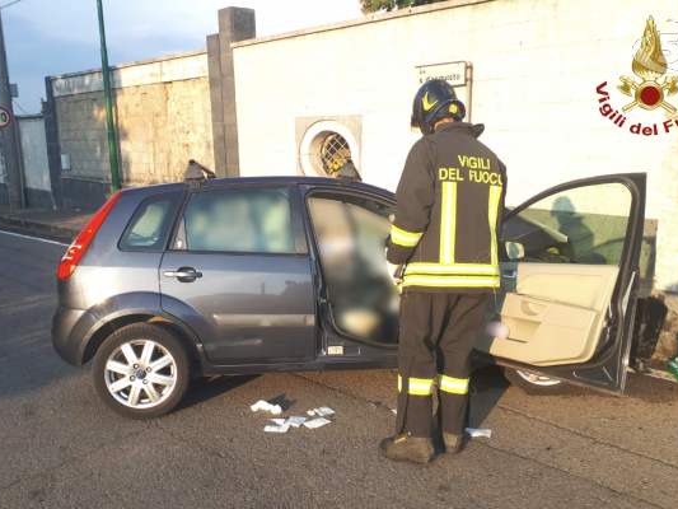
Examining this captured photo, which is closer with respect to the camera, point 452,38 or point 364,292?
point 364,292

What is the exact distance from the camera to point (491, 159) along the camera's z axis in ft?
11.2

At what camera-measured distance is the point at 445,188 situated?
3.29m

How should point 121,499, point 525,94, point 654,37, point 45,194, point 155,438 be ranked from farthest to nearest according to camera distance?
point 45,194 → point 525,94 → point 654,37 → point 155,438 → point 121,499

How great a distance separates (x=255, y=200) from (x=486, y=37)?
219 inches

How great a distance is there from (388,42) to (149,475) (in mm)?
7979

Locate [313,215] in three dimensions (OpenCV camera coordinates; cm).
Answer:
(-18, -27, 436)

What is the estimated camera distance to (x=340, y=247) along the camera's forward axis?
14.4 feet

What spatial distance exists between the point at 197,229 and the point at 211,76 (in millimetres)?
9983

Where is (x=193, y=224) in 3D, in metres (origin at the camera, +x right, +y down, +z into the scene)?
(-0.97, -0.20, 4.20)

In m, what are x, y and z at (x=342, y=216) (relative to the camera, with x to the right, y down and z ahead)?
(0.03, -0.27, 4.46)

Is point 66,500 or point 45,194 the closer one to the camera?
point 66,500

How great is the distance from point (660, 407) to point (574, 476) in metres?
1.26

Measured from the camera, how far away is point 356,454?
3.58 metres

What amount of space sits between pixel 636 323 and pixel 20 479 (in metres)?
4.41

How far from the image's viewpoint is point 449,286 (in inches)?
133

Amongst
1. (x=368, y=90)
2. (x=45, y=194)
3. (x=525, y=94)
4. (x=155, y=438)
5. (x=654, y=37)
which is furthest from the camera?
(x=45, y=194)

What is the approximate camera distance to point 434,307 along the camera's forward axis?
3.47 metres

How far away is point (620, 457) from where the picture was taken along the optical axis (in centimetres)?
349

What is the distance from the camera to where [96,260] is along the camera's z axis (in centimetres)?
412

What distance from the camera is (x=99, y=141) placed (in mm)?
17849

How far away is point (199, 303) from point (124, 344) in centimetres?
55
